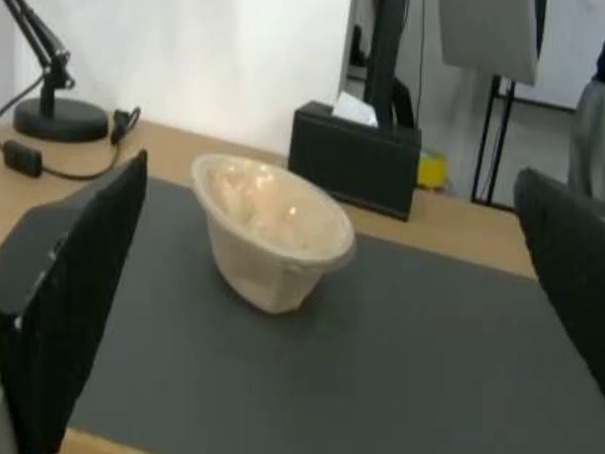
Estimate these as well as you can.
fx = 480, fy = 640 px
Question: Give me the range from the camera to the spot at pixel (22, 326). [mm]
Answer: 79

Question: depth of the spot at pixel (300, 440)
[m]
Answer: 0.342

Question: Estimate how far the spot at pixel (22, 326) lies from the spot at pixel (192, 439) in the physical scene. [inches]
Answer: 10.5

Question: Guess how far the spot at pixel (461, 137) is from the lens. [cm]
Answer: 301.9

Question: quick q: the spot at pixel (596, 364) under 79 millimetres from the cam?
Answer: No

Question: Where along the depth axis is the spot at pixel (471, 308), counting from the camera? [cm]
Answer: 54.3

